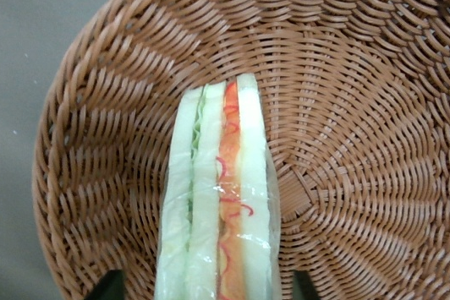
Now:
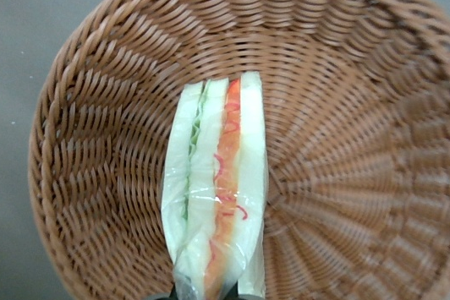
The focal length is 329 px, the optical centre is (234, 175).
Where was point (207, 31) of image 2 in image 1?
[229, 27]
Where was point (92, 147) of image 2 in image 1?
[103, 156]
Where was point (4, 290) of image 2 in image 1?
out of view
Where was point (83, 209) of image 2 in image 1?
[92, 225]
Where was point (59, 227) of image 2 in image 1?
[66, 246]
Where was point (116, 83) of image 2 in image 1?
[130, 84]
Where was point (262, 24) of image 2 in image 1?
[288, 19]
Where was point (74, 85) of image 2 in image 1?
[85, 86]
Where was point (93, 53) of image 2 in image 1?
[107, 49]
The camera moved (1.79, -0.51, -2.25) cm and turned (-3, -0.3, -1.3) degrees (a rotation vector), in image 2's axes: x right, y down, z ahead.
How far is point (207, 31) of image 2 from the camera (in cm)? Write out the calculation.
In image 1: (229, 27)
Lens distortion: small
Corrected for the turn = (229, 27) rotated by (3, 0.3, 1.3) degrees = (234, 6)
Parallax in x = 234 − 207 = 27 px
Pixels from centre = 234 − 234 = 0 px
Depth = (focal length × move right − pixels from centre × move ahead) / parallax = (329 × 1.79 − 0 × (-2.25)) / 27 = (588.91 − 0) / 27 = 588.91 / 27 = 21.8 cm
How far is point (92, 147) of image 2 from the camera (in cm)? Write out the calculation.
In image 1: (103, 156)
Lens distortion: small
Corrected for the turn = (103, 156) rotated by (3, 0.3, 1.3) degrees = (105, 136)
Parallax in x = 105 − 92 = 13 px
Pixels from centre = 105 − 234 = -129 px
Depth = (focal length × move right − pixels from centre × move ahead) / parallax = (329 × 1.79 − (-129) × (-2.25)) / 13 = (588.91 − 290.25) / 13 = 298.66 / 13 = 23.0 cm
